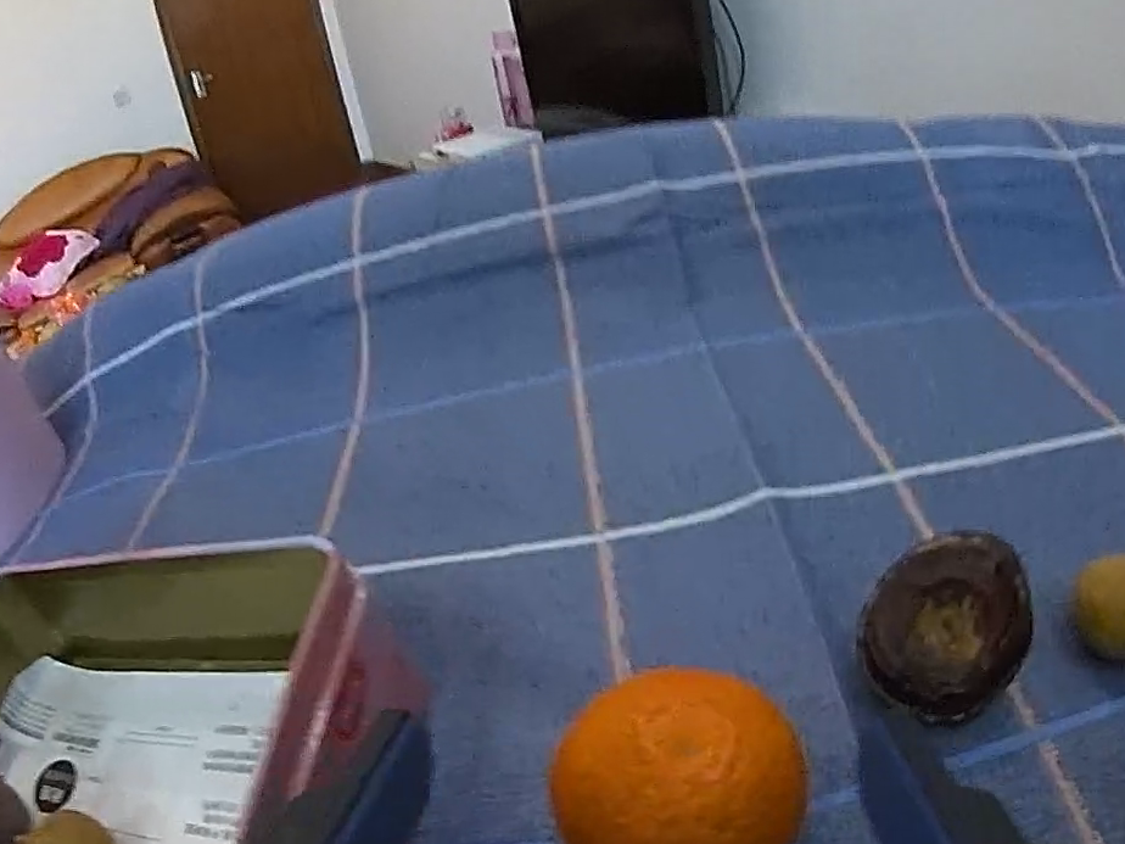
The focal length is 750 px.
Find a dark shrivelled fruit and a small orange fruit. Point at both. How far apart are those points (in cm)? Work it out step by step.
Dark shrivelled fruit: at (951, 621), depth ≈ 14.6 cm
Small orange fruit: at (679, 775), depth ≈ 11.8 cm
Gap in the image plane ≈ 6.2 cm
Depth gap = 14.6 - 11.8 = 2.8 cm
Total distance = sqrt(gap in the image plane^2 + depth gap^2) = sqrt(6.2^2 + 2.8^2) = 6.8 cm
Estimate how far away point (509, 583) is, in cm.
20.1
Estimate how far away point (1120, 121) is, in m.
0.83
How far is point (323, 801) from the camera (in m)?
0.08
